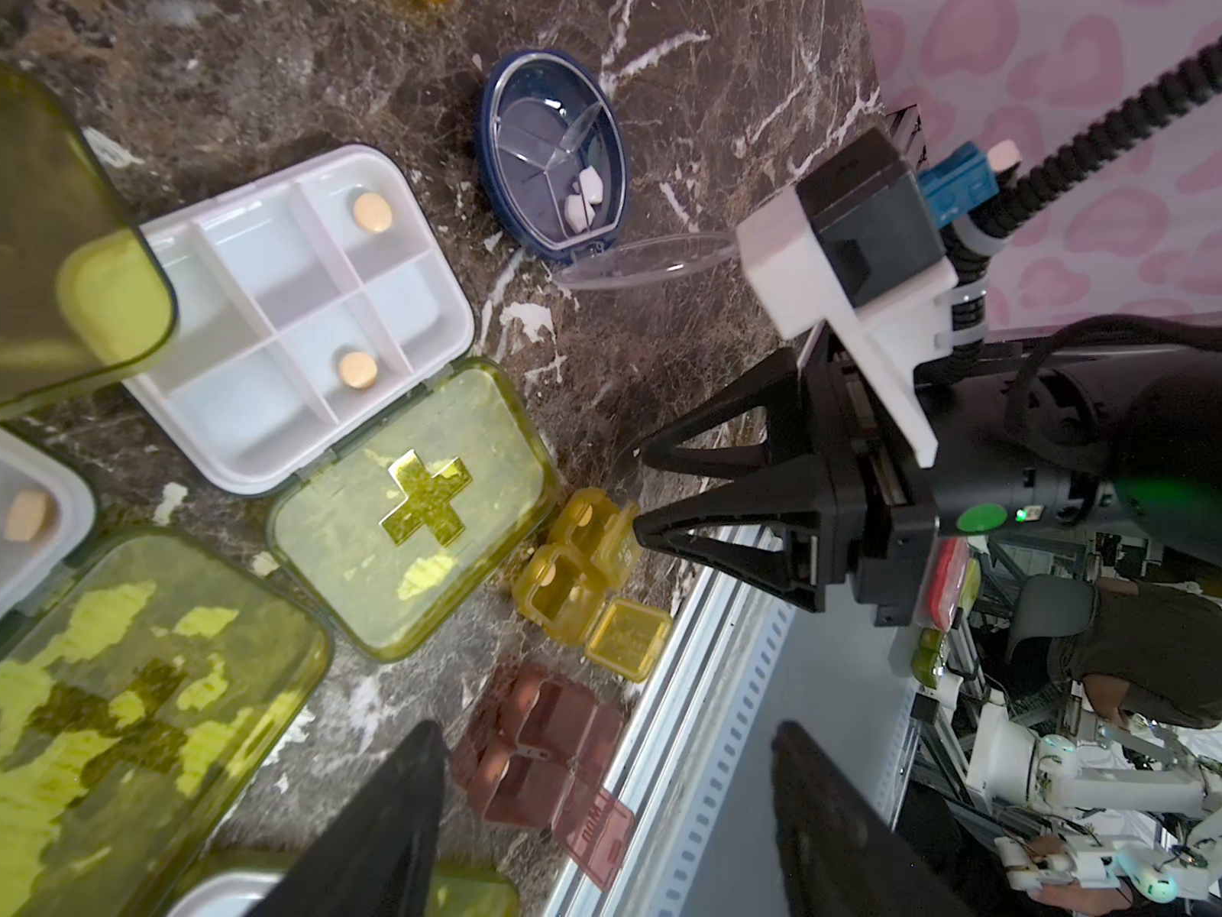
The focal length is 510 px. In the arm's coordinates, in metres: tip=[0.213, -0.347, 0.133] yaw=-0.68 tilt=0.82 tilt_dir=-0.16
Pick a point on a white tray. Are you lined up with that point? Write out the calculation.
White tray: at (296, 318)
Spot straight below the gripper: (373, 583)
Gap right in the image ≈ -0.024 m
Gap up in the image ≈ 0.082 m
Image right, in the arm's axes = (cos(yaw), sin(yaw)) = (cos(-0.68), sin(-0.68)) = (0.778, -0.629)
Image up, in the arm's axes = (-sin(yaw), cos(yaw)) = (0.629, 0.778)
Move = gap right × image right + gap up × image up = -0.024 × (0.778, -0.629) + 0.082 × (0.629, 0.778) = (0.033, 0.079) m
Goal = tip + move = (0.213, -0.347) + (0.033, 0.079) = (0.246, -0.268) m
Length of the move = √(0.033² + 0.079²) = 0.086 m
Lined up (within 0.02 m)? 0.086 ≥ 0.02, so no
